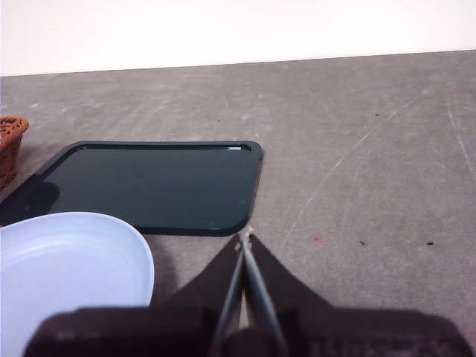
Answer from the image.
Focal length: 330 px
Of the basket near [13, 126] and the plate near [70, 260], the fingers are closer to the plate.
